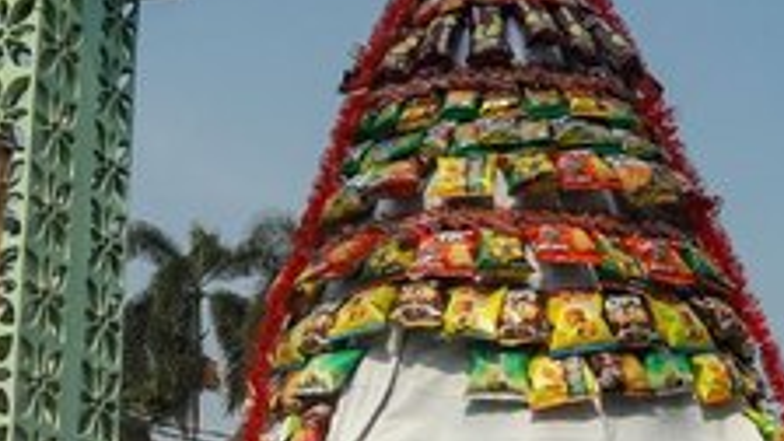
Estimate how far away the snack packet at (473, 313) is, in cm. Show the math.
Edges: (443, 314), (500, 314)
Actual span: about 20.3 cm
Apparent span = 500 - 443 = 57 px
Focal length: about 1660 px
Distance = focal length * actual span / apparent span = 1660 * 20.3 / 57 = 591.2 cm
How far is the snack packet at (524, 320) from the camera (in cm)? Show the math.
Edges: (521, 288), (521, 346)
Actual span: about 20.6 cm
Apparent span = 346 - 288 = 58 px
Distance = focal length * actual span / apparent span = 1660 * 20.6 / 58 = 589.6 cm
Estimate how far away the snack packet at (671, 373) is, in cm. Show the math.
Edges: (645, 373), (692, 373)
Actual span: about 17.4 cm
Apparent span = 692 - 645 = 47 px
Distance = focal length * actual span / apparent span = 1660 * 17.4 / 47 = 614.6 cm
